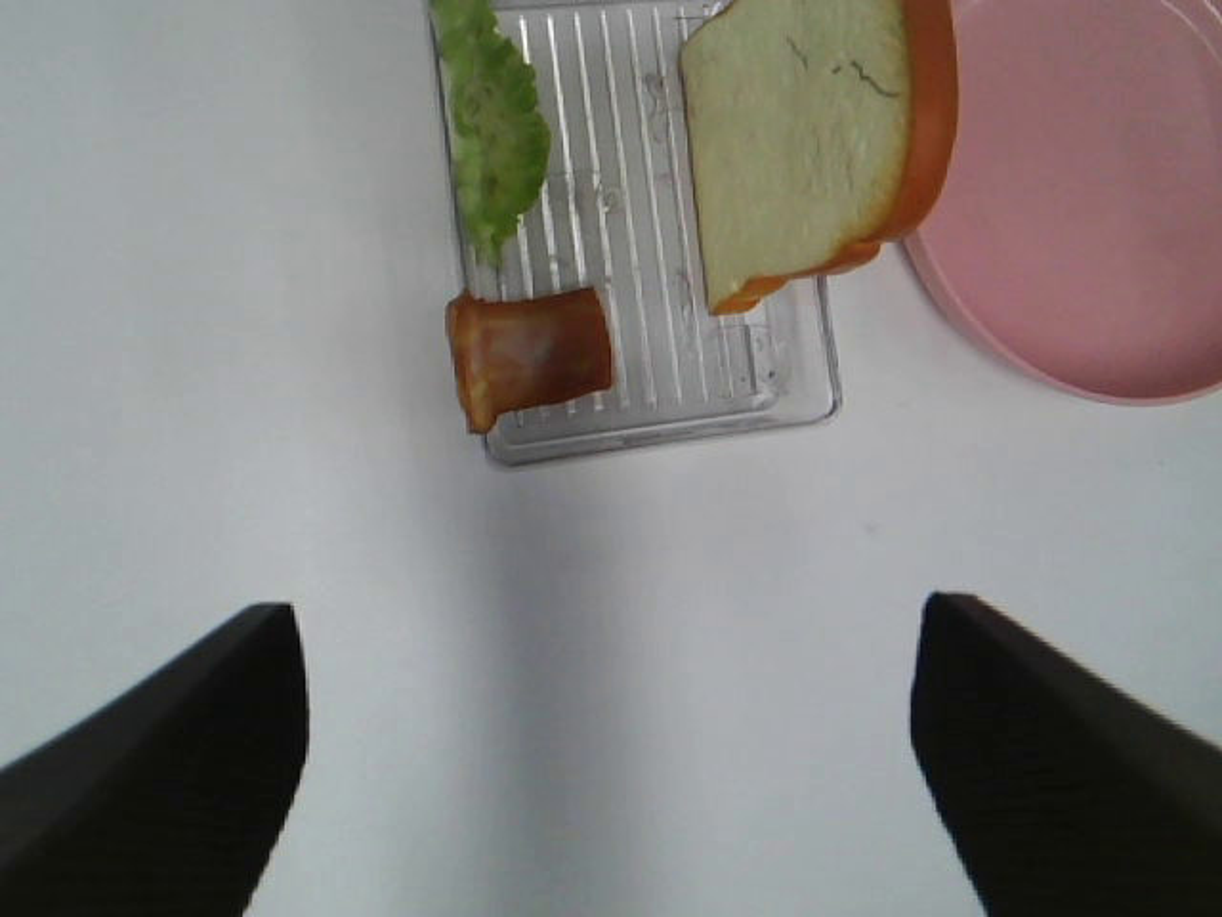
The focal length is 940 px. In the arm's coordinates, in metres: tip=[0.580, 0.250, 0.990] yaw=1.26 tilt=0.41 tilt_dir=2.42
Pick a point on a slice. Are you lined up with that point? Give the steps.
Slice: at (821, 100)
Spot straight below the gripper: (484, 500)
Error right in the image ≈ 0.099 m
Error up in the image ≈ 0.136 m
Image right, in the arm's axes = (cos(yaw), sin(yaw)) = (cos(1.26), sin(1.26)) = (0.306, 0.952)
Image up, in the arm's axes = (-sin(yaw), cos(yaw)) = (-0.952, 0.306)
Move = error right · image right + error up · image up = 0.099 · (0.306, 0.952) + 0.136 · (-0.952, 0.306) = (-0.099, 0.136) m
Target = tip + move = (0.580, 0.250) + (-0.099, 0.136) = (0.481, 0.386) m
Length of the move = √((-0.099)² + 0.136²) = 0.168 m
Lined up (within 0.02 m)? 0.168 ≥ 0.02, so no
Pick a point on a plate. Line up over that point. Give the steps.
Plate: at (1066, 243)
Spot straight below the gripper: (484, 500)
Error right in the image ≈ 0.252 m
Error up in the image ≈ 0.115 m
Image right, in the arm's axes = (cos(yaw), sin(yaw)) = (cos(1.26), sin(1.26)) = (0.306, 0.952)
Image up, in the arm's axes = (-sin(yaw), cos(yaw)) = (-0.952, 0.306)
Move = error right · image right + error up · image up = 0.252 · (0.306, 0.952) + 0.115 · (-0.952, 0.306) = (-0.032, 0.275) m
Target = tip + move = (0.580, 0.250) + (-0.032, 0.275) = (0.548, 0.525) m
Length of the move = √((-0.032)² + 0.275²) = 0.277 m
Lined up already (within 0.02 m)? 0.277 ≥ 0.02, so no
